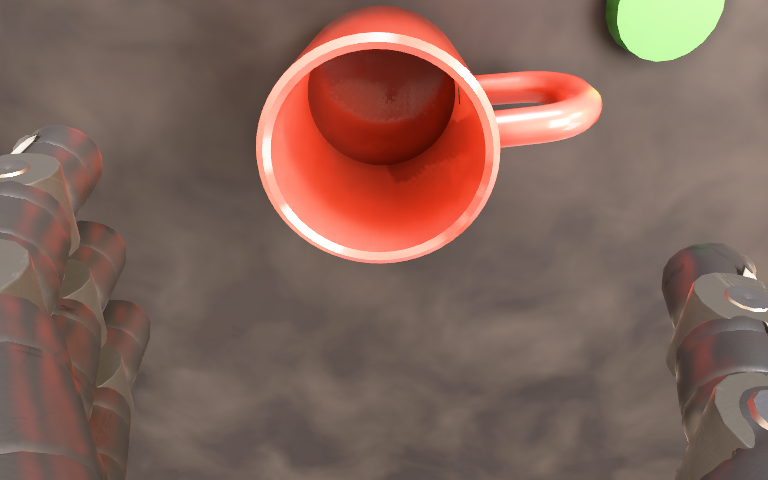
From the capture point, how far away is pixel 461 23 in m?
0.210

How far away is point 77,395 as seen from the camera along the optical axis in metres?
0.064

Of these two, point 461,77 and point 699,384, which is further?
point 461,77

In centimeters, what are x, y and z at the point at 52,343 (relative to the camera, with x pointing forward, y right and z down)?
(6.6, -3.9, 1.2)

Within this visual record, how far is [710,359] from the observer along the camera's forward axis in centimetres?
10.0

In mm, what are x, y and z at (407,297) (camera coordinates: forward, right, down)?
(270, 11, 27)

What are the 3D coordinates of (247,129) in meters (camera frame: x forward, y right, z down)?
(0.231, -0.055, -0.045)

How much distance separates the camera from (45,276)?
81mm

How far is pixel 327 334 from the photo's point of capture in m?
0.281

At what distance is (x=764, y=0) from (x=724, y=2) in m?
0.014

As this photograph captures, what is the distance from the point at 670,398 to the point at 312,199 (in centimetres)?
22.9

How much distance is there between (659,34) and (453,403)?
0.198 m

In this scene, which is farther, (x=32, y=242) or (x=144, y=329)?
(x=144, y=329)

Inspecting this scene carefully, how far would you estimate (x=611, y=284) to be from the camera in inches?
10.44

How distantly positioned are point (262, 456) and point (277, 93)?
24.2 centimetres

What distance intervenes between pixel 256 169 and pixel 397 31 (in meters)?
0.110

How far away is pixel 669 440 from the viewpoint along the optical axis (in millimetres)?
315

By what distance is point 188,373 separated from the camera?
29.5 centimetres

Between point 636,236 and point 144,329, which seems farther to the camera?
point 636,236

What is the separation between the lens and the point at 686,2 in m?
0.195

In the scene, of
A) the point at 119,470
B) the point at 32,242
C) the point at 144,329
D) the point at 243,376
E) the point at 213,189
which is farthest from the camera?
the point at 243,376

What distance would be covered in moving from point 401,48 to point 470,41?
0.257 ft

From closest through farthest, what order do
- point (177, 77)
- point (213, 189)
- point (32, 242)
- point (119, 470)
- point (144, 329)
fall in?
point (32, 242), point (119, 470), point (144, 329), point (177, 77), point (213, 189)
